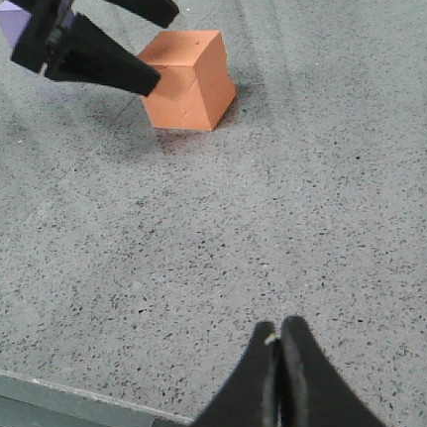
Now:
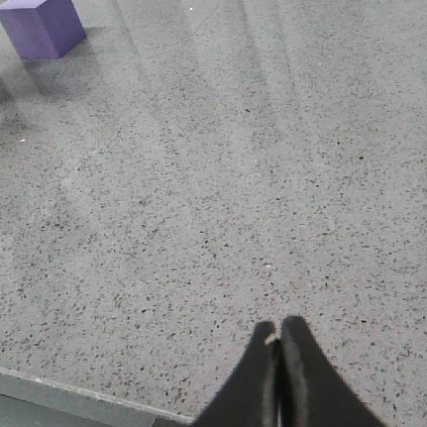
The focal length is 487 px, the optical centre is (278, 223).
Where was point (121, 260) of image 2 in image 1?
[118, 260]
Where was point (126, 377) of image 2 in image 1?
[123, 378]
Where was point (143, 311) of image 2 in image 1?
[140, 311]
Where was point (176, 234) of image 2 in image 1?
[173, 234]
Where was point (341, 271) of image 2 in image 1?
[338, 271]
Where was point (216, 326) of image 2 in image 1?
[213, 326]
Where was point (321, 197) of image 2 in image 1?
[318, 197]
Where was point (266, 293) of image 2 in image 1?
[262, 293]
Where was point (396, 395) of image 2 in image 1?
[393, 394]
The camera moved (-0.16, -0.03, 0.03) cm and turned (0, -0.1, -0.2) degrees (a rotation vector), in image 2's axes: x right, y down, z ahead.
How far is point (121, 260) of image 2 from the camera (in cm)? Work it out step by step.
In image 1: (118, 260)
Lens distortion: small
Without the rotation = (118, 260) rotated by (0, 0.1, 0.2) degrees = (119, 259)
Parallax in x = 119 − 121 = -2 px, too small to triangulate
Depth by eye ≈ 33.1 cm
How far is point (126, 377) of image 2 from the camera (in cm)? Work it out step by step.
In image 1: (123, 378)
Lens distortion: small
Without the rotation = (123, 378) rotated by (0, 0.1, 0.2) degrees = (123, 377)
Parallax in x = 123 − 126 = -3 px, too small to triangulate
Depth by eye ≈ 26.6 cm
